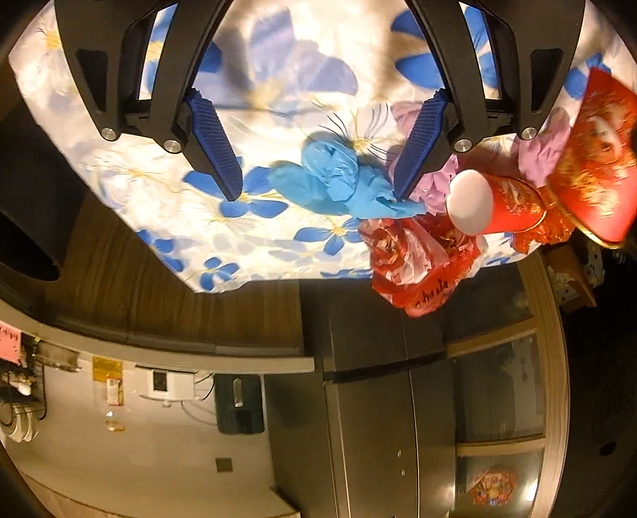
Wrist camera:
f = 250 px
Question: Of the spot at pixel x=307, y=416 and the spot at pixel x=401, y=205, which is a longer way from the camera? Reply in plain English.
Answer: The spot at pixel x=307, y=416, I'd say.

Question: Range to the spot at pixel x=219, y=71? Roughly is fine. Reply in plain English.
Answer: I'd say 4 inches.

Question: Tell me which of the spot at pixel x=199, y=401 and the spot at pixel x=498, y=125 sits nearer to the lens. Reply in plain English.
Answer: It's the spot at pixel x=498, y=125.

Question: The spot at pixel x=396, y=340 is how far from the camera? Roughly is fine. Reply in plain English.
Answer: It's roughly 36 inches from the lens.

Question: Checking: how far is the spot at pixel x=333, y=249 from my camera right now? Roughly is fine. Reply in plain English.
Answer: 13 inches from the camera.

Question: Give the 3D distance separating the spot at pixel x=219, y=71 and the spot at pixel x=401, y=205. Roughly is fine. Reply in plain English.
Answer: My estimate is 7 inches.

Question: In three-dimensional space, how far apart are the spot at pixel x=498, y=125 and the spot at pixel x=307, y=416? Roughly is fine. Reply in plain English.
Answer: It comes to 40 inches.

